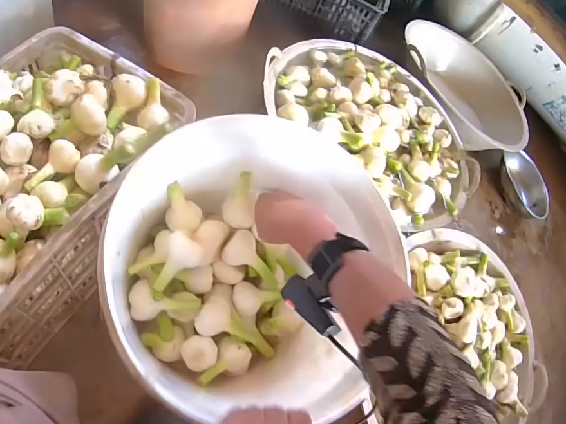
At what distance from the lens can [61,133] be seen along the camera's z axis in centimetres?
48.5

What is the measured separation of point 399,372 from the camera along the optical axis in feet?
0.857

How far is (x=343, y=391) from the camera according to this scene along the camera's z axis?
15.28 inches

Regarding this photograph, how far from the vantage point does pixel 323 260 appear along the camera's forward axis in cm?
36.4

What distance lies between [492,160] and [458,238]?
23.50 inches

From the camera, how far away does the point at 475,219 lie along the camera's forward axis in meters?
1.130

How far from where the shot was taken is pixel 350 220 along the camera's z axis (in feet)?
1.645

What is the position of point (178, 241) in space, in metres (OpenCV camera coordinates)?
(-0.134, 0.038, 0.493)

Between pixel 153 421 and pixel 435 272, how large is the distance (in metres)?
0.595

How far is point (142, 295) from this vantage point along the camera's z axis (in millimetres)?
537

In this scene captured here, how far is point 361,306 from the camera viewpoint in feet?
1.099

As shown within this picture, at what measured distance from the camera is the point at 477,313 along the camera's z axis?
722 millimetres

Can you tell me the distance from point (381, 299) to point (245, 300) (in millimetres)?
310

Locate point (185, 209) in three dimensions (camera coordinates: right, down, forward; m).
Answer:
(-0.132, -0.005, 0.527)

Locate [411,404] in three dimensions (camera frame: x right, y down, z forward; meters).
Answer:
(0.097, 0.128, 0.245)
